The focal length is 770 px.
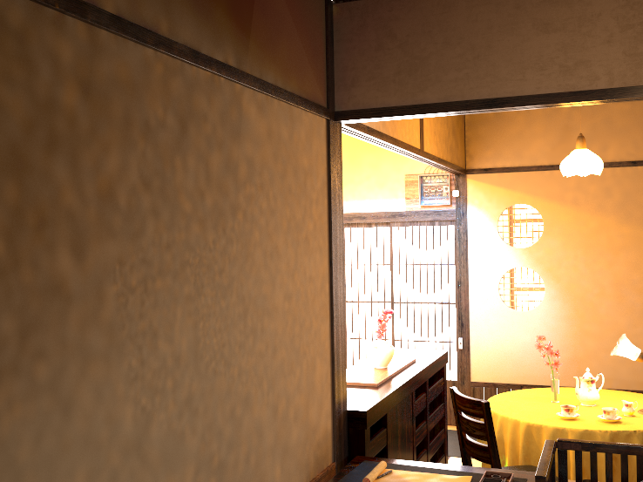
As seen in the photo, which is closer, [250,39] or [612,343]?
[250,39]

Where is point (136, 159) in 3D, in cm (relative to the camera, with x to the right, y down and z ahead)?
(-54, -24, 224)

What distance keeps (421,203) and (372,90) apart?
3946 millimetres

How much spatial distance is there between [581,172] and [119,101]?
4.77 metres

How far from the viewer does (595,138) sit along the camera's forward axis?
23.4 feet

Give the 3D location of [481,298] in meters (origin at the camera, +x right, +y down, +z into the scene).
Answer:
(1.53, 0.55, 7.50)

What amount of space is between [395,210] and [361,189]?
0.42 metres

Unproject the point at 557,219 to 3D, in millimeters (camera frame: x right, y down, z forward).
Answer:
(2182, -203, 7254)

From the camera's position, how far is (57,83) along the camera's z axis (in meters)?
1.91

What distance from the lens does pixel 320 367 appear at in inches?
144

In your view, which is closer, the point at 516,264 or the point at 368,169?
the point at 516,264

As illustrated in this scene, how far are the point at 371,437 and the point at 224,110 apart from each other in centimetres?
216

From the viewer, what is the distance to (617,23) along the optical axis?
343cm

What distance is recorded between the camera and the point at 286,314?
328cm

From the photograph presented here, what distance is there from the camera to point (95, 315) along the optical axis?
2044 mm

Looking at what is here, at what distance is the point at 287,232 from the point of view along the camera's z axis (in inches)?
130

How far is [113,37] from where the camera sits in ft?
7.02

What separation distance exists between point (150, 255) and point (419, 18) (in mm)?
2065

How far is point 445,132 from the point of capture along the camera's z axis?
21.8 feet

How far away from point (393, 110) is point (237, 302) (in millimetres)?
1429

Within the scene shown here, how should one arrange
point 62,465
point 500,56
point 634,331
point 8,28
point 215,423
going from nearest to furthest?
point 8,28
point 62,465
point 215,423
point 500,56
point 634,331

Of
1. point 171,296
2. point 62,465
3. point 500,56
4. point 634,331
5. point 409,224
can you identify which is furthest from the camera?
point 409,224

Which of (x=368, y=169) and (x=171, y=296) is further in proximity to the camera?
(x=368, y=169)
